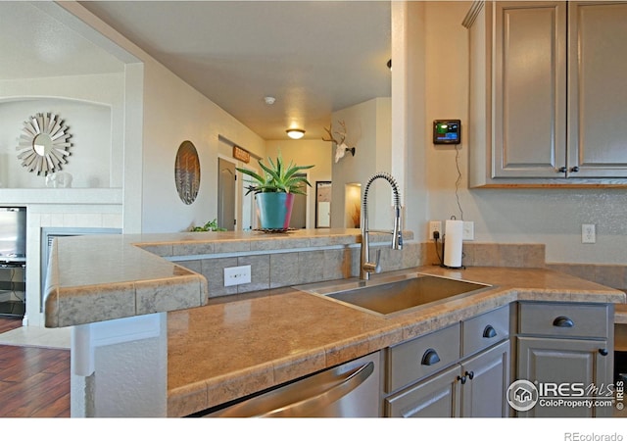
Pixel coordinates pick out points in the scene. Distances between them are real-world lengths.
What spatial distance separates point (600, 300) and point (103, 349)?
1.78m

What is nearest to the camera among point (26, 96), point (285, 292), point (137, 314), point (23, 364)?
point (137, 314)

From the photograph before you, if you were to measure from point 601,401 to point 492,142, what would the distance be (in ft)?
4.35

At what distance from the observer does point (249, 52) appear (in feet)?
10.8

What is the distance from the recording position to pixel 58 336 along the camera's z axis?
3.48m

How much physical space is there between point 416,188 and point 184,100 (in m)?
3.25

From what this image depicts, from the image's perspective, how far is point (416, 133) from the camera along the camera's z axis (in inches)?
82.0

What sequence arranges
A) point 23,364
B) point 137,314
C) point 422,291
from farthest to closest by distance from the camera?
1. point 23,364
2. point 422,291
3. point 137,314

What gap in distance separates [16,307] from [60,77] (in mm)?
2768

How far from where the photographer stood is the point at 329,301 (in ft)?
3.92

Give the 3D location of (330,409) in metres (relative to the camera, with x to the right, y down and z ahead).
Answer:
(0.04, 0.44, 0.77)

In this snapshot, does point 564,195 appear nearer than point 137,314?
No

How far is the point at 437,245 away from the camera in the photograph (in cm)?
213

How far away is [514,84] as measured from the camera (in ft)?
5.96

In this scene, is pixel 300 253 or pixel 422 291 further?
pixel 422 291

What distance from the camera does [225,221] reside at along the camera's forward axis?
5.57 meters

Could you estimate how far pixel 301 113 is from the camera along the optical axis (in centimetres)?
523

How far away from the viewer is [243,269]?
131cm

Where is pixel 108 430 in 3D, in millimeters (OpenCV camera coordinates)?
(-311, 318, 503)

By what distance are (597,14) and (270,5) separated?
2.04 meters

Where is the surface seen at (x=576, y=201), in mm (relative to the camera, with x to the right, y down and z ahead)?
(1628, -118, 2057)

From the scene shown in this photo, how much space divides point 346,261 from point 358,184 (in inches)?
126

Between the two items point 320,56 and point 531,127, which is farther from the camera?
point 320,56
